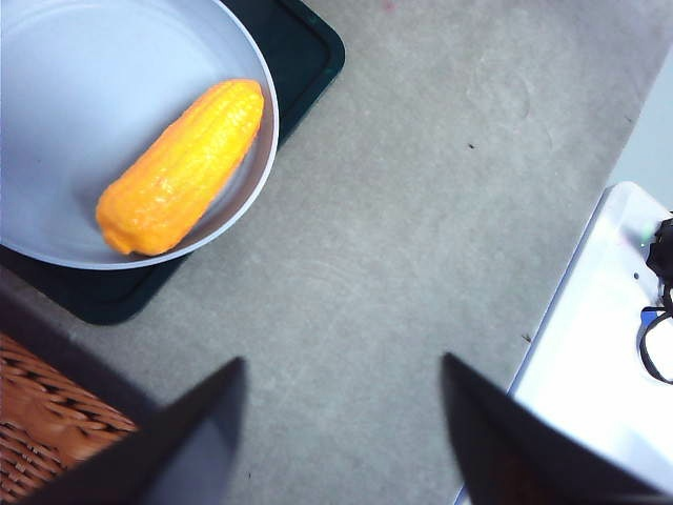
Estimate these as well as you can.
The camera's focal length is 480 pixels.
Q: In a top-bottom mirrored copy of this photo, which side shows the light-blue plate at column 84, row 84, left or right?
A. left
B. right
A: A.
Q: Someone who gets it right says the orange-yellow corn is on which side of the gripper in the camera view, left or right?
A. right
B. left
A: B.
